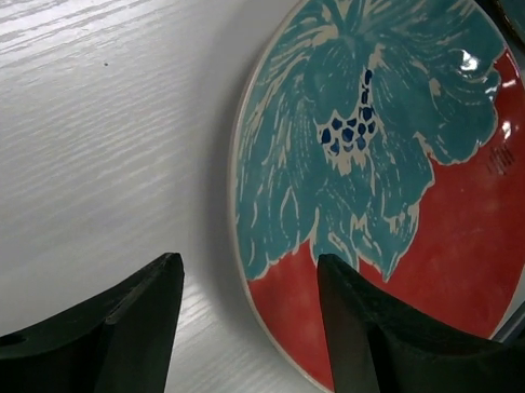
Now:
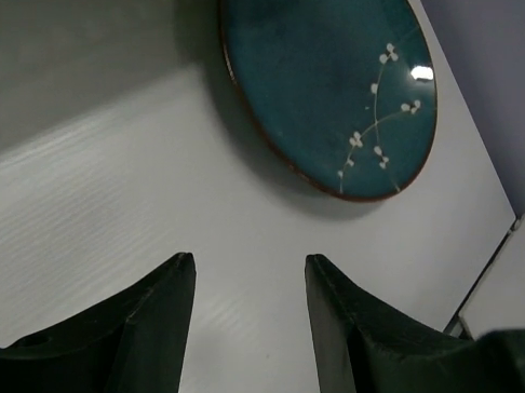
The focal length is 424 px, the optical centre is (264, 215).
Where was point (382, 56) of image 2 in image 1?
out of view
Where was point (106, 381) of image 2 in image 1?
on the gripper
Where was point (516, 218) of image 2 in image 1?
out of view
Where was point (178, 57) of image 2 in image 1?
out of view
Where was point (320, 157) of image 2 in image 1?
[512, 15]
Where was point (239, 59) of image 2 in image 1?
out of view
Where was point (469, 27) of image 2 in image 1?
out of view
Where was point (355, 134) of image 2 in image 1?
out of view
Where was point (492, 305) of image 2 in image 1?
out of view
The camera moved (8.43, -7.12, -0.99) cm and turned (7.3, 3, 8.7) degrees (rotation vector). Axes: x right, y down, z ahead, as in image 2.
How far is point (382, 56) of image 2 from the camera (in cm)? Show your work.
Match in image 1: out of view, so can't triangulate
Estimated depth ≈ 34.7 cm
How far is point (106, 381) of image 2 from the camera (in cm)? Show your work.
Match in image 1: it moves with the camera, so can't triangulate
Estimated depth ≈ 7.0 cm
